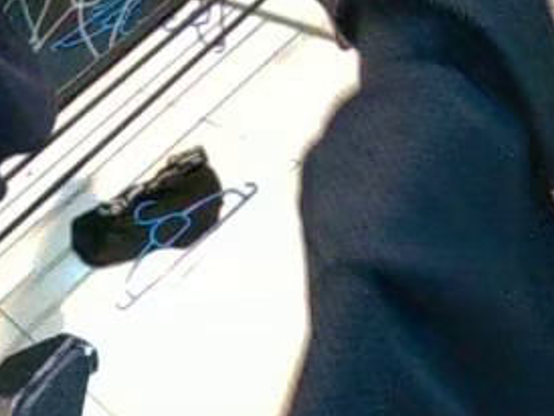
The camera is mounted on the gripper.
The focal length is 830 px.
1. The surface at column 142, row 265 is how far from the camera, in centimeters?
Approx. 134 cm
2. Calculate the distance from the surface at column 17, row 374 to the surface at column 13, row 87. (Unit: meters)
Approx. 1.22 m
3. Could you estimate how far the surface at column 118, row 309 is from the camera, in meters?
Approx. 1.28 m
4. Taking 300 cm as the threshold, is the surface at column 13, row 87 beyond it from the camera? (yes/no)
No
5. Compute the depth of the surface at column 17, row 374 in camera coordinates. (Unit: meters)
Approx. 0.09 m
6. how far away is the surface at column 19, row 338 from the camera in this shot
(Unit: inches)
Approx. 51 in
